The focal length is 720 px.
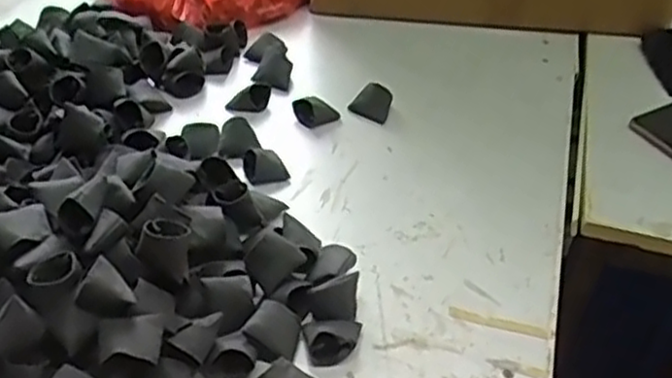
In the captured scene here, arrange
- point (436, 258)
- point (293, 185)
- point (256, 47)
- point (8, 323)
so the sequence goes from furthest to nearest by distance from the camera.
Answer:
point (256, 47), point (293, 185), point (436, 258), point (8, 323)

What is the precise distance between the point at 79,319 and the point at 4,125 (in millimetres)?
270

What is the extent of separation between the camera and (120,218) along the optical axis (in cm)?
52.8

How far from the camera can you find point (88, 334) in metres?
0.482

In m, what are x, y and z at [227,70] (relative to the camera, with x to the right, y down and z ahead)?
(-0.121, -0.133, 0.813)

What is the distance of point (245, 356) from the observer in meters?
0.505

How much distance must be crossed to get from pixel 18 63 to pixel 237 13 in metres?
0.260

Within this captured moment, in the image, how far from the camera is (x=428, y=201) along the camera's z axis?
2.179 feet

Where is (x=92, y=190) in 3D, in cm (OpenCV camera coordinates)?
(-17.9, 0.1, 53.3)

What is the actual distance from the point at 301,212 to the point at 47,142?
24.3 centimetres

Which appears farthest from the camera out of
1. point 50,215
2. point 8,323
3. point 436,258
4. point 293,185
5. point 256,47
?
point 256,47

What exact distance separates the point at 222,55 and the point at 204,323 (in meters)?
0.400

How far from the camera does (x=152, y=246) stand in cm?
51.4

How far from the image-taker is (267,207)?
24.77 inches

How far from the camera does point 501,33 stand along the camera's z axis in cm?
86.3

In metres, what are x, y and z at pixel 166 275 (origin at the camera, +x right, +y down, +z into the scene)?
(-0.122, 0.062, 0.521)

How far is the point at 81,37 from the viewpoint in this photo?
753 millimetres

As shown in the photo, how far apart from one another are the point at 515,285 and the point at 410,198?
130mm

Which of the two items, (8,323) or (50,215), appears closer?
(8,323)

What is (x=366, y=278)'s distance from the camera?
0.595 meters

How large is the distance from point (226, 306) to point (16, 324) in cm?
14.5

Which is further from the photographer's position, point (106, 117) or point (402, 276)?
point (106, 117)

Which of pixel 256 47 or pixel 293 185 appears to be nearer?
pixel 293 185
